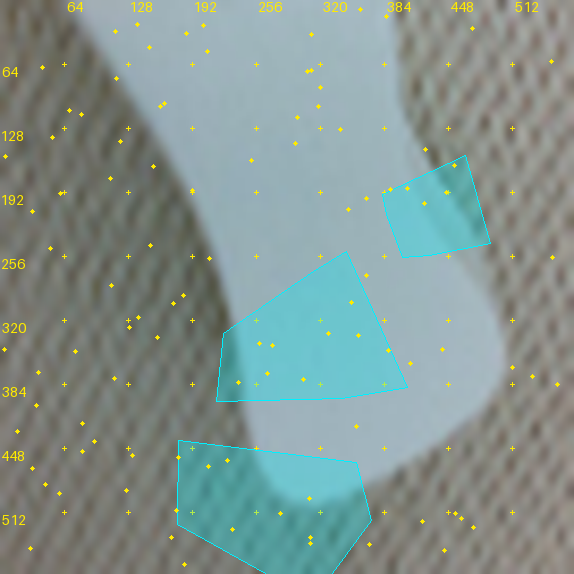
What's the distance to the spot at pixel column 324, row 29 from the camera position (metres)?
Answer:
0.074
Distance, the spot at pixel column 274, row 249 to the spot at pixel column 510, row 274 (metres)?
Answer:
0.028
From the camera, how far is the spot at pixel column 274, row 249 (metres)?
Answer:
0.081
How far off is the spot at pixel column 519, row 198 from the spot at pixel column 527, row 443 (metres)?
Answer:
0.021
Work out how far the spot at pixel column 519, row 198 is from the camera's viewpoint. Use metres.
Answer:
0.096
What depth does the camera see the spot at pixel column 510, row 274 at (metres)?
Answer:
0.098
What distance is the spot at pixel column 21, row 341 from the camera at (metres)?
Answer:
0.099
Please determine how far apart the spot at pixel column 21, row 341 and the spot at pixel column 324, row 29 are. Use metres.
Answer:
0.042
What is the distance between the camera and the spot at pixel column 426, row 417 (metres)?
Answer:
0.089
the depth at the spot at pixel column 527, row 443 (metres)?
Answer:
0.106
